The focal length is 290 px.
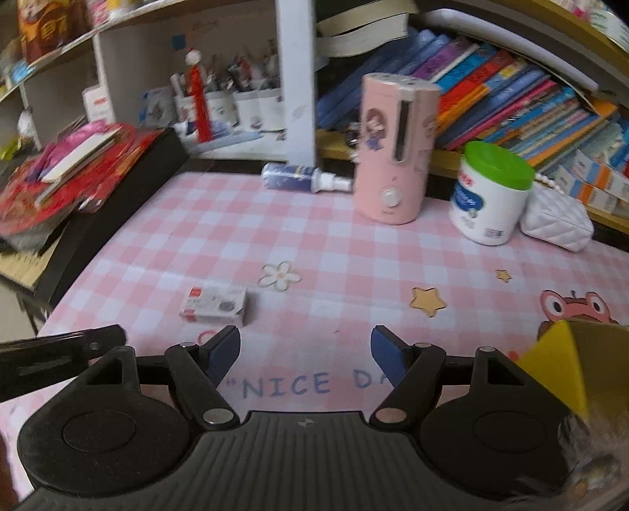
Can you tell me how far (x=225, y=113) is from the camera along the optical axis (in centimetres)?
55.0

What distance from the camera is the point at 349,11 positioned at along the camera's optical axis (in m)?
0.28

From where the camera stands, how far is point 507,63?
0.915 feet

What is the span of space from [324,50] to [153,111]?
417 mm

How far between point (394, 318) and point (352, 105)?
1.068 feet

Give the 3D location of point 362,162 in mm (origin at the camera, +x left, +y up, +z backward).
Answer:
(-65, 109, -309)

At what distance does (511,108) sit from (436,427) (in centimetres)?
47.8

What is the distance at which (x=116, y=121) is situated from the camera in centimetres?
47.3

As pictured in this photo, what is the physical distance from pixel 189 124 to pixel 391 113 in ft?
1.44

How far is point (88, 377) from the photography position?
61mm

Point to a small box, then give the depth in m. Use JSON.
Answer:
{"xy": [214, 304], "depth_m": 0.239}

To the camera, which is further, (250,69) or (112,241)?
(250,69)

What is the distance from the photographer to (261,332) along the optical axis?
237mm

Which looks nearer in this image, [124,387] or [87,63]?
[124,387]

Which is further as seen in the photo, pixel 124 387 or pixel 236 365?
pixel 236 365

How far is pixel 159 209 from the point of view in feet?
1.23

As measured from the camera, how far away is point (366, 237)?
1.048 ft

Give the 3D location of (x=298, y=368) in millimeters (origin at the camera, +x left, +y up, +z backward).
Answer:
(3, -81, -214)
